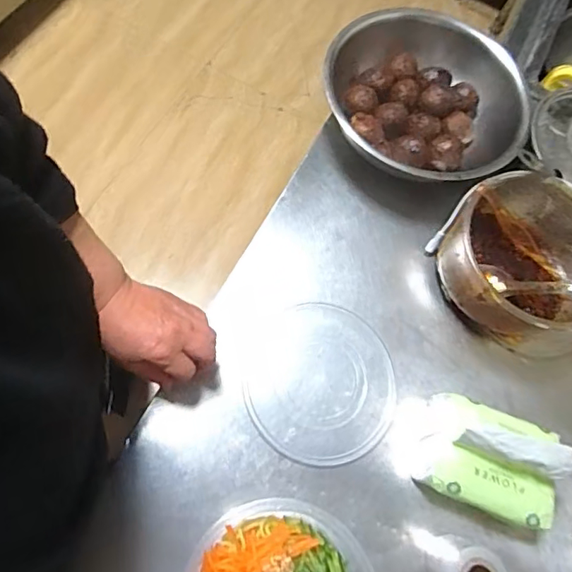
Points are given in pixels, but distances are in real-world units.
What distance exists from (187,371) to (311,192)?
0.286 m

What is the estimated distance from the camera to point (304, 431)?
1.863ft

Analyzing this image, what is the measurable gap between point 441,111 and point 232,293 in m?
0.373

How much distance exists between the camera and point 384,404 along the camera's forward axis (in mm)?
589

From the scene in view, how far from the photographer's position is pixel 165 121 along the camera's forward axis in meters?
1.582

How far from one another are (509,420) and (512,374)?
94 mm

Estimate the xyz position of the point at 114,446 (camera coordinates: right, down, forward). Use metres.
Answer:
(-0.172, 0.154, 0.525)

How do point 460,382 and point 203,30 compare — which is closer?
point 460,382

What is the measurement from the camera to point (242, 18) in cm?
179.7

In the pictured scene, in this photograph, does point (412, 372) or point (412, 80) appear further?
point (412, 80)

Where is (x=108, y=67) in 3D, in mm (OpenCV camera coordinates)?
(-590, -727, 1587)

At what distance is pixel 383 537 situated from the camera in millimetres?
554

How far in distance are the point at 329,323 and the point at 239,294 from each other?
0.110 meters

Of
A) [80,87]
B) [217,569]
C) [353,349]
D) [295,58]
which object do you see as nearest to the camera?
[217,569]

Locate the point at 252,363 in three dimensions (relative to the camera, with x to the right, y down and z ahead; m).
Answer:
(-0.039, 0.081, 0.581)

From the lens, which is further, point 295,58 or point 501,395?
point 295,58

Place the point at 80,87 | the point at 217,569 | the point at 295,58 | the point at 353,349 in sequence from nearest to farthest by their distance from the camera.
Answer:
the point at 217,569
the point at 353,349
the point at 80,87
the point at 295,58

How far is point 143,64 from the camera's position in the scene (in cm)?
163.4

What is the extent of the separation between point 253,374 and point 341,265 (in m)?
0.169

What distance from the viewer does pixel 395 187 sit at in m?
0.678

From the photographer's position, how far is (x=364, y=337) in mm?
609

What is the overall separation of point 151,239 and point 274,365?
36.42 inches

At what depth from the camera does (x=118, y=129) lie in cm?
154.2
